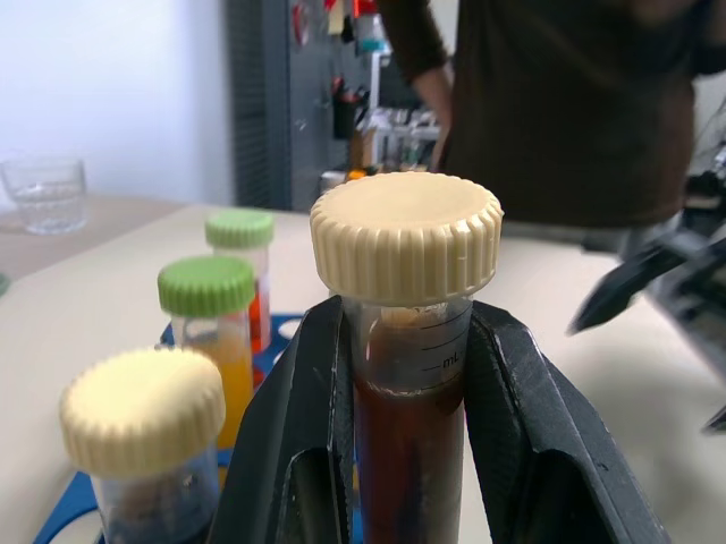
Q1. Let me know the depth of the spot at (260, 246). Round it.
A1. Approximately 23 cm.

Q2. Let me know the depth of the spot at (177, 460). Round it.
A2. Approximately 10 cm.

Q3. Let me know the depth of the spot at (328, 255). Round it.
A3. Approximately 7 cm.

